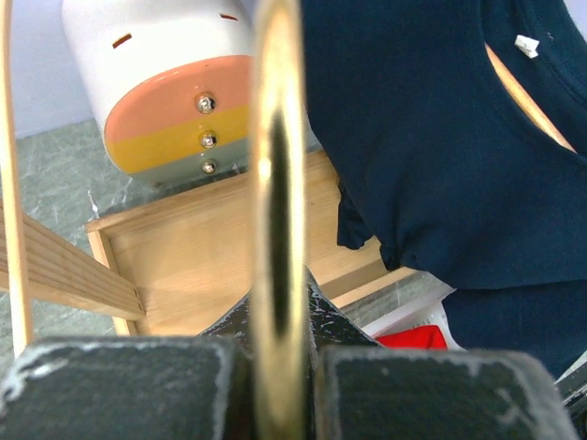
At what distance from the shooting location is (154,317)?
1.669 feet

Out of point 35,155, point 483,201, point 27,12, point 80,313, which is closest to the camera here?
point 483,201

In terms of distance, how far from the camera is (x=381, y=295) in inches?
22.22

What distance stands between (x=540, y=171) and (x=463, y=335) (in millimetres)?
259

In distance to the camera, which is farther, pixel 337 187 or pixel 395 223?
pixel 337 187

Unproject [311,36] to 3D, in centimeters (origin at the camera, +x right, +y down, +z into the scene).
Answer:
(1.8, -18.5, 36.9)

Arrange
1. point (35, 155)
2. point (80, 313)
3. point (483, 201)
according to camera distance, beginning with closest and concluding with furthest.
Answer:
point (483, 201) → point (80, 313) → point (35, 155)

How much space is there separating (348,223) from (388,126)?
0.760 feet

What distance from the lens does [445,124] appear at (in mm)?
330

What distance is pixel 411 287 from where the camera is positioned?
0.570 metres

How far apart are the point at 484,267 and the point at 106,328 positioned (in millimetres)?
486

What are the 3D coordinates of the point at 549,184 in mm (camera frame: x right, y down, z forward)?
(204, -28, 291)

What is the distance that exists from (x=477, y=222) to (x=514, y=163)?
8.6 cm

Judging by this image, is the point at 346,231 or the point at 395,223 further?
the point at 346,231

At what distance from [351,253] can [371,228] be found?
6.9cm

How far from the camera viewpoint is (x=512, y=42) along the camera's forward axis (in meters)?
0.260

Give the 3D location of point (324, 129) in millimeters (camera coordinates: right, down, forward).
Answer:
(40, -117, 475)

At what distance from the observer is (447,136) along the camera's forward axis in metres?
0.336

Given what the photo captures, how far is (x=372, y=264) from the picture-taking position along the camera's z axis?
594 mm

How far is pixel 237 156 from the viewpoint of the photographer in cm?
56.7

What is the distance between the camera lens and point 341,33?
1.130 feet

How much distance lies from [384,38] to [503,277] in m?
0.267

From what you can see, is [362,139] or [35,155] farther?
[35,155]
